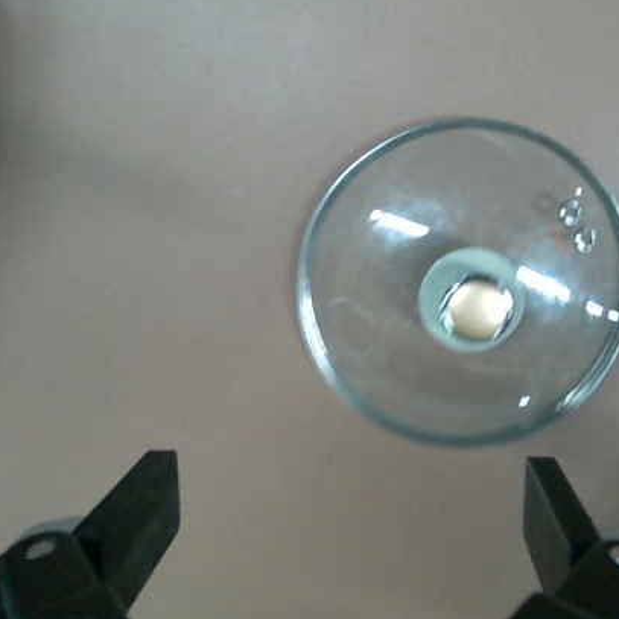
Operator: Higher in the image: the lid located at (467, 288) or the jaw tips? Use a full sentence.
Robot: The lid located at (467, 288) is higher in the image.
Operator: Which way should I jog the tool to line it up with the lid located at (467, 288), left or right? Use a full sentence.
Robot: The lid located at (467, 288) is positioned to the gripper's right.
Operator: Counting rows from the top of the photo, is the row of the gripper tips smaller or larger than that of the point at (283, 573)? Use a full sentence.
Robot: The row number is smaller for the gripper tips.
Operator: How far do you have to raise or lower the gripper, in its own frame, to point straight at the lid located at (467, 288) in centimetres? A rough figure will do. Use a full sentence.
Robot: In the gripper's frame, the lid located at (467, 288) sits relative to its pointing line, up or down, at 3 cm up.
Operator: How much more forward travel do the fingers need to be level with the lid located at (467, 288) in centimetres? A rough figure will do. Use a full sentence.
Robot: Counting only the direction the gripper points, the lid located at (467, 288) is ahead of the jaw tips by 21 cm.
